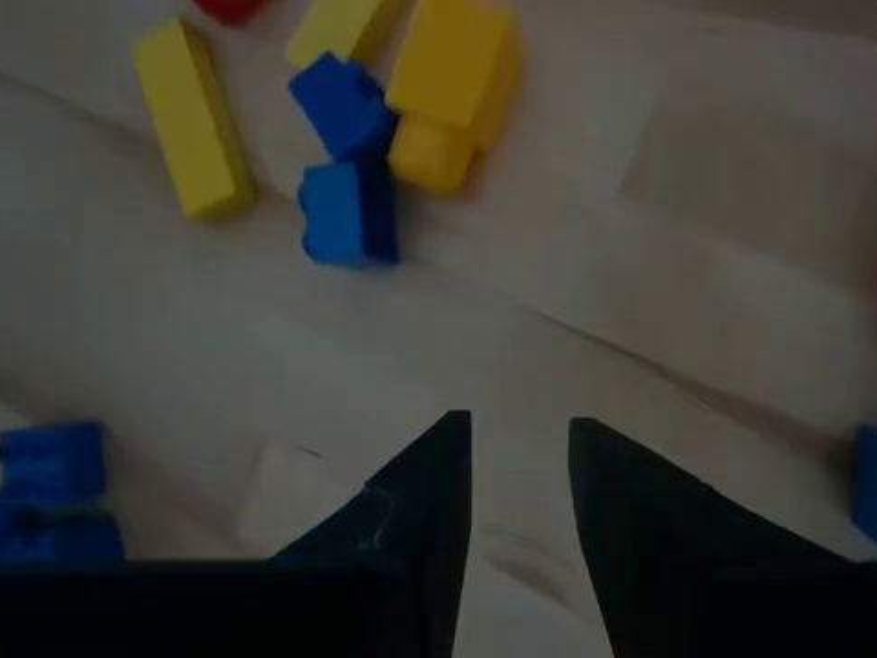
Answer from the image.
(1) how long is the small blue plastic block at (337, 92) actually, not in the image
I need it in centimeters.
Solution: 3.7 cm
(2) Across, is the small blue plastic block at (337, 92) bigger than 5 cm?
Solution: no
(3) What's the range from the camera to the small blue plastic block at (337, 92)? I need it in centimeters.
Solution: 19.4 cm
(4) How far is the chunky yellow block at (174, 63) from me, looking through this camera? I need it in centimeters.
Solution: 22.7 cm
